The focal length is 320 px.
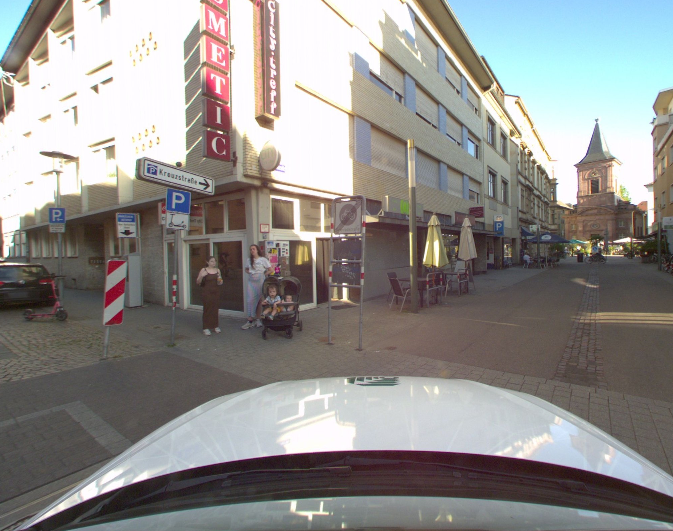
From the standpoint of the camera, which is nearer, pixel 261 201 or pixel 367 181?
pixel 261 201

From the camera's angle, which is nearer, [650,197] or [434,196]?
[434,196]

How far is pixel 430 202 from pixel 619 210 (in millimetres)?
78199

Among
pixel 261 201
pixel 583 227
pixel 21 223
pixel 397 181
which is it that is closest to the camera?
pixel 261 201

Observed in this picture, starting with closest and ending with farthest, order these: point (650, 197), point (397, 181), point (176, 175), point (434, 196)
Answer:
point (176, 175)
point (397, 181)
point (434, 196)
point (650, 197)

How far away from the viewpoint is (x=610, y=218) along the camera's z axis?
6684 cm

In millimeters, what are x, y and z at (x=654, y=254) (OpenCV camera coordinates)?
(29300, -970, 27017)

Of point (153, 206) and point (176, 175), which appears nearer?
point (176, 175)

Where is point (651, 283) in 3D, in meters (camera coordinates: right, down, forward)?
(14.17, 0.81, 13.28)

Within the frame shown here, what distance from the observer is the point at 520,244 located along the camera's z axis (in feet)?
97.4

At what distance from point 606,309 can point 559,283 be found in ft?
23.5

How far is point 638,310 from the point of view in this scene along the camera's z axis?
7.70m

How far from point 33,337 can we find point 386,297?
860 cm

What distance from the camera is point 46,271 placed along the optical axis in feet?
38.7

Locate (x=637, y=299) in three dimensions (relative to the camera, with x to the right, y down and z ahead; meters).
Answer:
(9.53, 1.06, 9.38)

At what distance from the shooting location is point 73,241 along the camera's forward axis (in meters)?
17.6

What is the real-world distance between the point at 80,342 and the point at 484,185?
21.6 m

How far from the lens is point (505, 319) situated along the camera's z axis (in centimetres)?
712

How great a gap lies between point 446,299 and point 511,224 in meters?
21.0

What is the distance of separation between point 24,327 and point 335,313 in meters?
7.22

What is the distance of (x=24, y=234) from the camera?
21.9 meters

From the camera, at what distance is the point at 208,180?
6752 mm

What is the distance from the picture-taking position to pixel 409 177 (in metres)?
8.15
